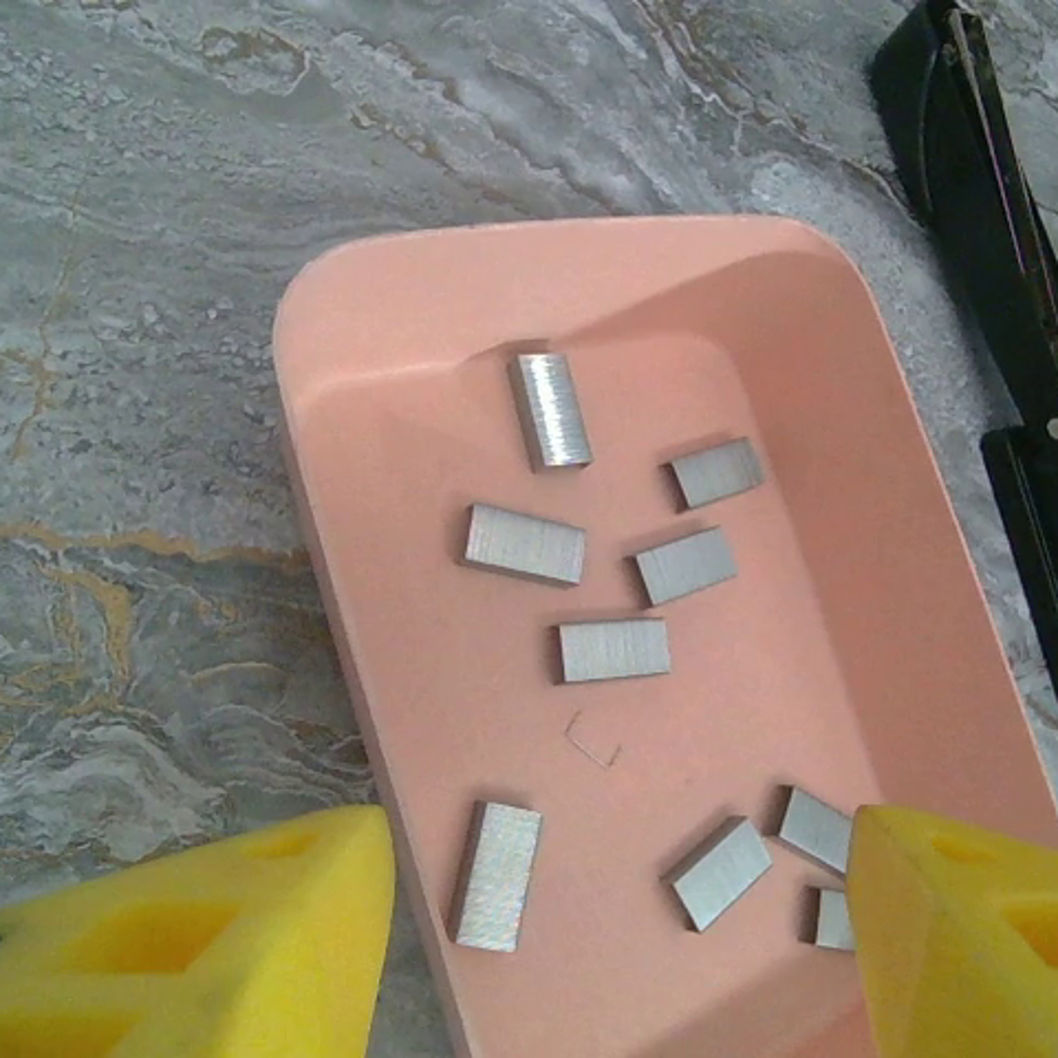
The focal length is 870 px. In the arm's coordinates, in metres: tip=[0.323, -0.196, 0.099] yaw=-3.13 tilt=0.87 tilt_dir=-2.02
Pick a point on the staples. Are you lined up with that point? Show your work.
Staples: pixel (618, 649)
Going straight down, the gripper lands at: (418, 836)
Gap right in the picture ≈ 0.039 m
Gap up in the picture ≈ 0.038 m
Picture right, in the arm's axes = (cos(yaw), sin(yaw)) = (cos(-3.13), sin(-3.13)) = (-1.000, -0.012)
Picture up, in the arm's axes = (-sin(yaw), cos(yaw)) = (0.012, -1.000)
Move = gap right × picture right + gap up × picture up = 0.039 × (-1.000, -0.012) + 0.038 × (0.012, -1.000) = (-0.039, -0.038) m
New position = tip + move = (0.323, -0.196) + (-0.039, -0.038) = (0.284, -0.234) m
Distance to move = √((-0.039)² + (-0.038)²) = 0.054 m
Lined up (within 0.02 m)? 0.054 ≥ 0.02, so no
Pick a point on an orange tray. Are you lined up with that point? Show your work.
Orange tray: pixel (366, 508)
Going straight down, the gripper lands at: (418, 836)
Gap right in the picture ≈ -0.015 m
Gap up in the picture ≈ 0.061 m
Picture right, in the arm's axes = (cos(yaw), sin(yaw)) = (cos(-3.13), sin(-3.13)) = (-1.000, -0.012)
Picture up, in the arm's axes = (-sin(yaw), cos(yaw)) = (0.012, -1.000)
Move = gap right × picture right + gap up × picture up = -0.015 × (-1.000, -0.012) + 0.061 × (0.012, -1.000) = (0.016, -0.061) m
New position = tip + move = (0.323, -0.196) + (0.016, -0.061) = (0.339, -0.257) m
Distance to move = √(0.016² + (-0.061)²) = 0.063 m
Lined up (within 0.02 m)? 0.063 ≥ 0.02, so no
